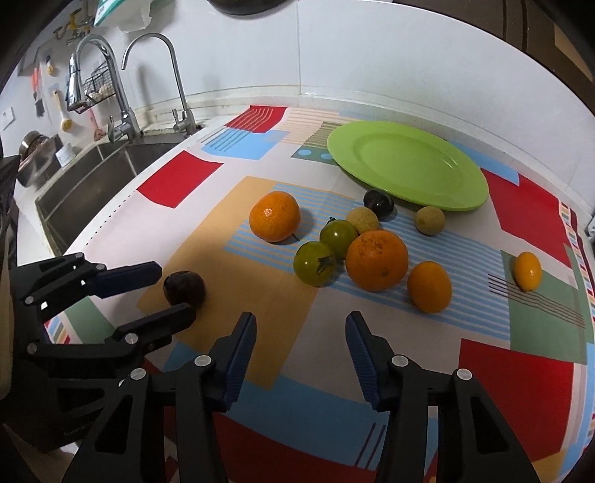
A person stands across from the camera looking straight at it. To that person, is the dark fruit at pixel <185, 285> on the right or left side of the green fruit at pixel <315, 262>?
right
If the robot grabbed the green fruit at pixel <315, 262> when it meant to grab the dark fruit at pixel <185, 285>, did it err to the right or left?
right
